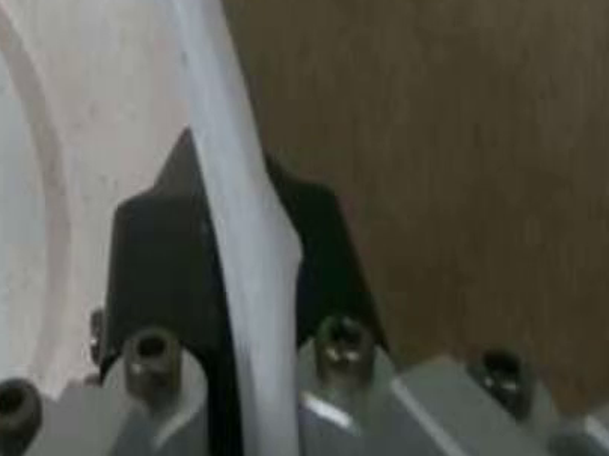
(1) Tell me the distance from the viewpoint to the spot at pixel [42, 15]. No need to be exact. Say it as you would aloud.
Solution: One hundred seventy-eight millimetres.
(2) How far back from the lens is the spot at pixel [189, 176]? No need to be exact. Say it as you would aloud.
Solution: One hundred thirty millimetres.
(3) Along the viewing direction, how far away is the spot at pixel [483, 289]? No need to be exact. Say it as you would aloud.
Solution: Eight hundred five millimetres.
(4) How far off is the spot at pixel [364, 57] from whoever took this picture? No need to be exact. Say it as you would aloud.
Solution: Seven hundred sixty-one millimetres.
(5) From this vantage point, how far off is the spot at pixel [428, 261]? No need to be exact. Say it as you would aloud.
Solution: Eight hundred eleven millimetres.
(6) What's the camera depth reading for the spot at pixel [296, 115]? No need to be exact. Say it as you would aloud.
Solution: Seven hundred ninety-five millimetres.
